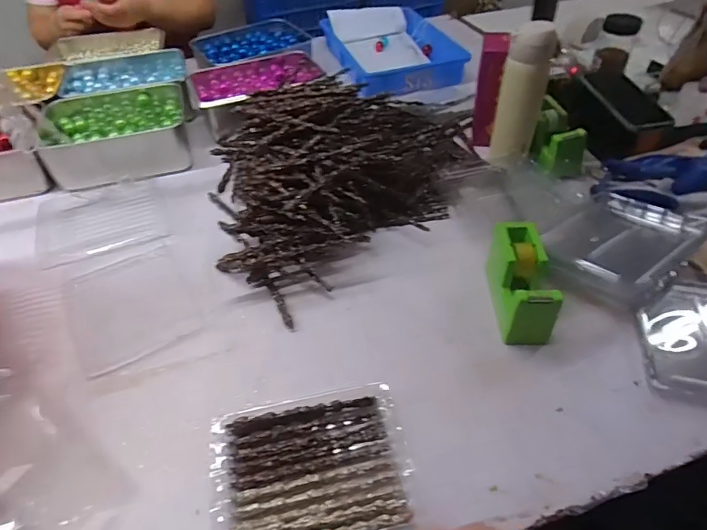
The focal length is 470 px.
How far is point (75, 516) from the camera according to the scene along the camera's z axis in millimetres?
424

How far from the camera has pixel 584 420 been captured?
479 mm

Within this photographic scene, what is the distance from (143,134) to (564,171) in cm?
68.1

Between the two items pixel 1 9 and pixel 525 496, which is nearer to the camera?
pixel 525 496

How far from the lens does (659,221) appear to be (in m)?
0.63

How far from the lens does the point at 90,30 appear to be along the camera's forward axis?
3.582ft

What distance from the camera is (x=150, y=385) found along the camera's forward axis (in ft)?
1.70

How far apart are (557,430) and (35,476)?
0.51 m

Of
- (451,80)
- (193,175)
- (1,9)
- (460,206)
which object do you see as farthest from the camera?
(1,9)

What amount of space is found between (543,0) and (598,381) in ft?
1.83

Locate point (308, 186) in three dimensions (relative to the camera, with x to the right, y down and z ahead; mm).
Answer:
(-59, -101, 601)

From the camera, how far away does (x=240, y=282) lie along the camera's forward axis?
0.63m

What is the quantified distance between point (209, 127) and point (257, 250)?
15.96 inches

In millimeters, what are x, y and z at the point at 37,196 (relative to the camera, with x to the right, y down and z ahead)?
(-493, -107, 721)

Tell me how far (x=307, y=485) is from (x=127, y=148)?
2.055 feet

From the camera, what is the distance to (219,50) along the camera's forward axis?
103.8cm

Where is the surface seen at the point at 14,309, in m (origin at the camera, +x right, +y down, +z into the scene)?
(-0.420, 0.056, 0.574)

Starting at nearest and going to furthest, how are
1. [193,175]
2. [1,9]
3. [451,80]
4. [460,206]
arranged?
[460,206]
[193,175]
[451,80]
[1,9]

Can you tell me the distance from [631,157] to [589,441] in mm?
502

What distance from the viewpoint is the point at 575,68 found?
2.835 feet

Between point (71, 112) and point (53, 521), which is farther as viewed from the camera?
point (71, 112)

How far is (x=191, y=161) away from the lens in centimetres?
82.3

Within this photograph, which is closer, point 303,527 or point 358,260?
point 303,527
